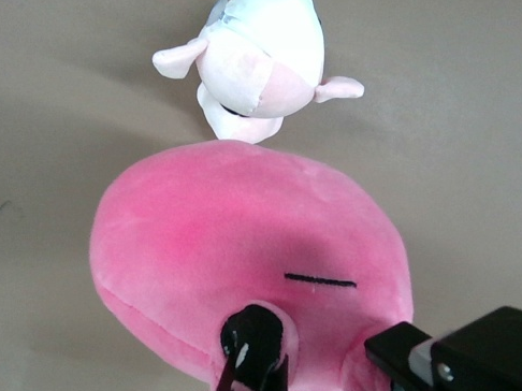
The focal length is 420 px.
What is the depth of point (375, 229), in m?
0.189
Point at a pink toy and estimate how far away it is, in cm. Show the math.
Position in the image: (213, 228)
Edge pixels: (93, 226), (411, 313)
Span in pixels = sqrt((411 - 93)**2 + (313 - 226)**2) = 330 px
Actual span ~ 14.6 cm
Distance = focal length * actual span / span in pixels = 420 * 14.6 / 330 = 18.6 cm
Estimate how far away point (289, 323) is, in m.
0.151
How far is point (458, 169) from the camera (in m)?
0.544
